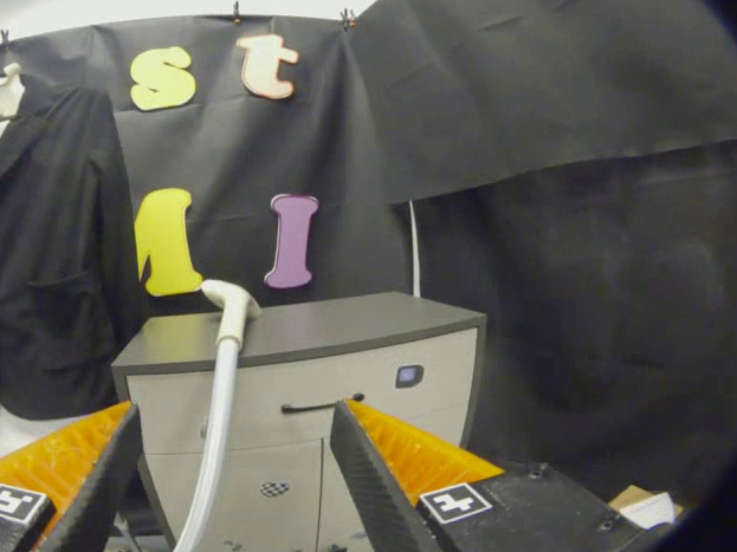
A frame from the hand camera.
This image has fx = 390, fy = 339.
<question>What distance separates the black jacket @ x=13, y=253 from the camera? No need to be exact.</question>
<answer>38 centimetres, roughly.</answer>
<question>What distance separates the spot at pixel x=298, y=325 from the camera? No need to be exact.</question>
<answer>58 centimetres, roughly.</answer>
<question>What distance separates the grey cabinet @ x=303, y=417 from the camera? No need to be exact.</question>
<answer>48 centimetres, roughly.</answer>
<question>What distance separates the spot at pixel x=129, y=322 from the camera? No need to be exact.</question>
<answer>52 centimetres, roughly.</answer>
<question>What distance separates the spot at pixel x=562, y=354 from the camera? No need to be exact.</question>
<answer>81 centimetres, roughly.</answer>
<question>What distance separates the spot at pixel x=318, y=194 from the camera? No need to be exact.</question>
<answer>111 centimetres, roughly.</answer>
